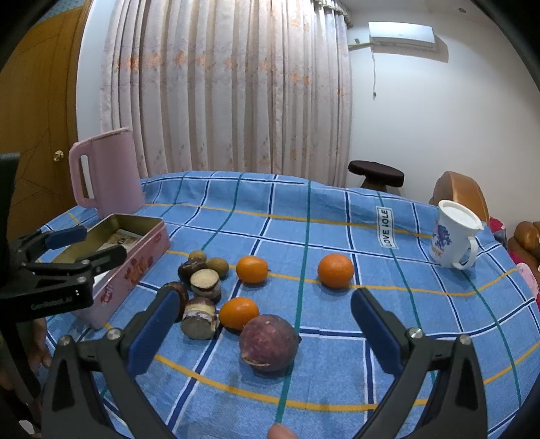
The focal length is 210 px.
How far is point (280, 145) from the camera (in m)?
1.51
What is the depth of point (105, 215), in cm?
40.1
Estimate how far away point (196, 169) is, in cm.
119.6
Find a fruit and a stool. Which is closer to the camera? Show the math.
Fruit: at (336, 268), depth ≈ 23.3 cm
Stool: at (379, 176), depth ≈ 170.6 cm
Comparison: 23.3 < 170.6
Closer to the camera: fruit
